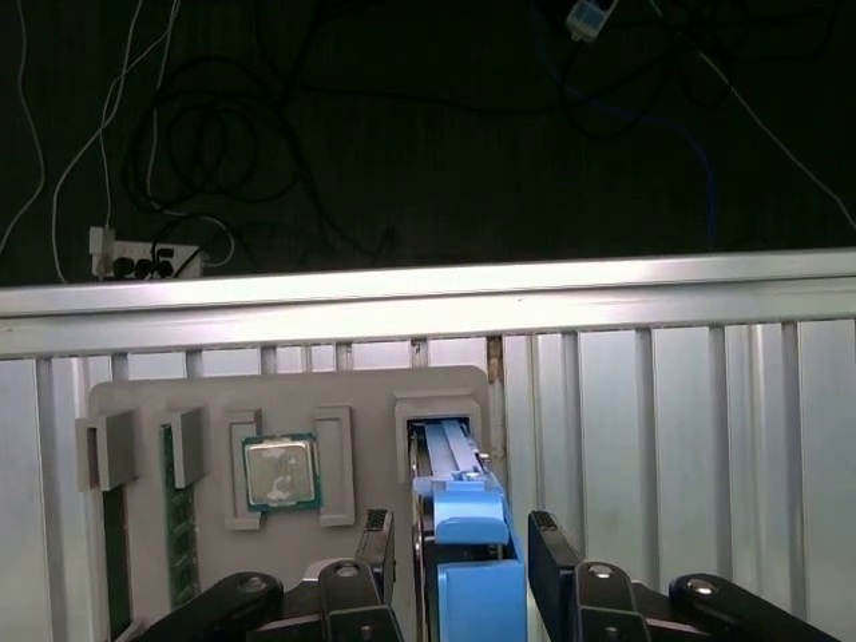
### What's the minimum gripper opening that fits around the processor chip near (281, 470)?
The real width of the processor chip near (281, 470) is roughly 3.6 centimeters.

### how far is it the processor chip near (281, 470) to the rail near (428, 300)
The distance from the processor chip near (281, 470) to the rail near (428, 300) is 11.3 centimeters.

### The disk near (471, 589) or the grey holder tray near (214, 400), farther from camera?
Between the grey holder tray near (214, 400) and the disk near (471, 589), the one that lies farther from the camera is the grey holder tray.

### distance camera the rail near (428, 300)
Seen from the camera, the rail near (428, 300) lies at a depth of 28.1 centimeters.

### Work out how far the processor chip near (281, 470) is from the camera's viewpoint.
The distance between the lens and the processor chip near (281, 470) is 26.0 centimeters.

